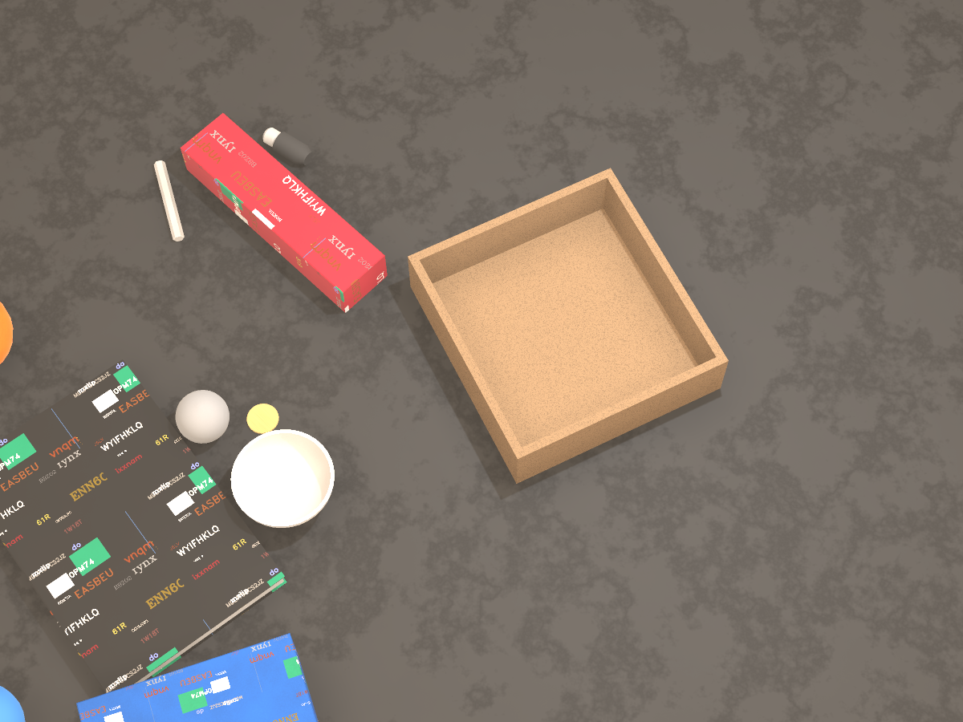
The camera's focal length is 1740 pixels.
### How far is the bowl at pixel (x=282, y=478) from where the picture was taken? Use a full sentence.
The camera's distance to the bowl at pixel (x=282, y=478) comes out to 1.39 m.

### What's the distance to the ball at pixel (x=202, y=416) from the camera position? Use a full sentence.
The depth of the ball at pixel (x=202, y=416) is 1.37 m.

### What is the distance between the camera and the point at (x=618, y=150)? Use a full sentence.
Seen from the camera, the point at (x=618, y=150) lies at a depth of 1.52 m.

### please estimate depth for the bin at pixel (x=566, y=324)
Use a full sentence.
The z-distance from the camera to the bin at pixel (x=566, y=324) is 1.45 m.

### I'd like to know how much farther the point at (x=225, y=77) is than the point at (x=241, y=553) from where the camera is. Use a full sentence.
With the point at (x=241, y=553) set to zero depth, the point at (x=225, y=77) sits at 0.20 m.

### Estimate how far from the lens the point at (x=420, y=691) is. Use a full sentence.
Looking through the camera, the point at (x=420, y=691) is about 1.32 m away.

